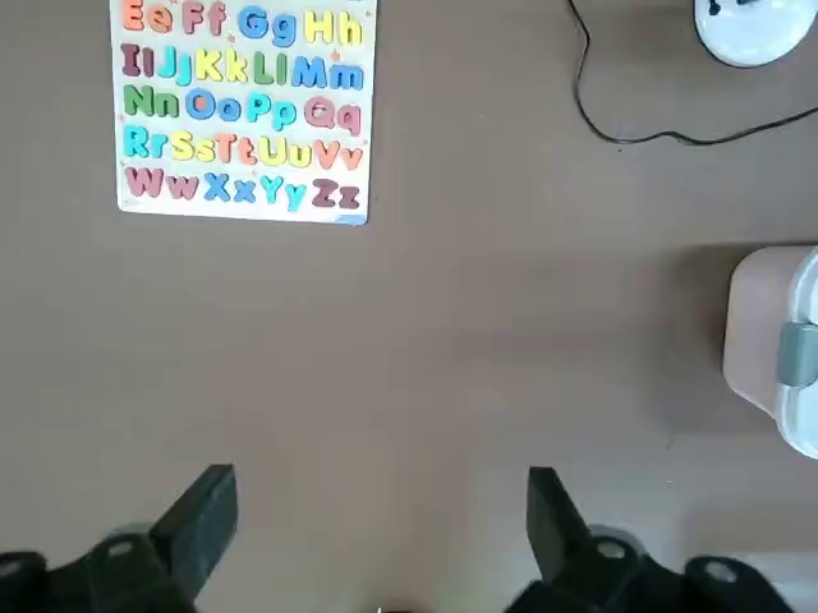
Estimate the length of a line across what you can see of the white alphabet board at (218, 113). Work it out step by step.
Actual span: about 30.1 cm
Opposite edges: (114, 113), (371, 113)
Span in pixels = 371 - 114 = 257 px
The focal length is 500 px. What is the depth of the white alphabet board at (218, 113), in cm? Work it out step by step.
Distance = focal length * actual span / span in pixels = 500 * 30.1 / 257 = 58.6 cm
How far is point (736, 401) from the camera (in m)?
0.66
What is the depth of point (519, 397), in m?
0.66
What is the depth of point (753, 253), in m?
0.61
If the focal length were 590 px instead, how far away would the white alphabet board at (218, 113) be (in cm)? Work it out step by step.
Distance = focal length * actual span / span in pixels = 590 * 30.1 / 257 = 69.1 cm
